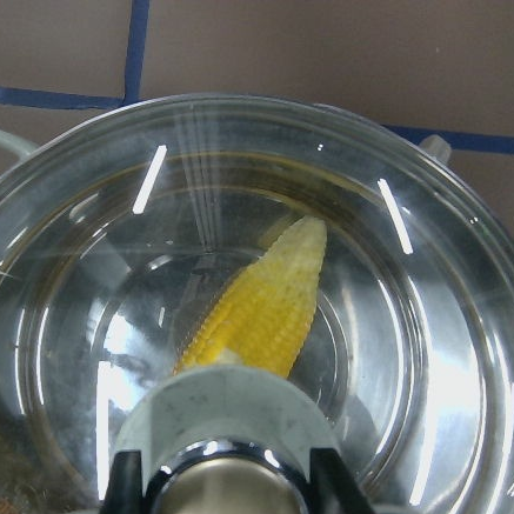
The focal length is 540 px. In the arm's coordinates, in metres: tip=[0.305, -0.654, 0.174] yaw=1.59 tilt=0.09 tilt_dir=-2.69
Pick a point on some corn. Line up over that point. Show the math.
Corn: pixel (257, 326)
Spot straight below the gripper: (226, 483)
Error right in the image ~ 0.017 m
Error up in the image ~ 0.039 m
Image right, in the arm's axes = (cos(yaw), sin(yaw)) = (cos(1.59), sin(1.59)) = (-0.019, 1.000)
Image up, in the arm's axes = (-sin(yaw), cos(yaw)) = (-1.000, -0.019)
Move = error right * image right + error up * image up = 0.017 * (-0.019, 1.000) + 0.039 * (-1.000, -0.019) = (-0.039, 0.016) m
Goal = tip + move = (0.305, -0.654) + (-0.039, 0.016) = (0.266, -0.638) m
Length of the move = sqrt((-0.039)**2 + 0.016**2) = 0.042 m
Lined up before the move (within 0.02 m)? 0.042 >= 0.02, so no
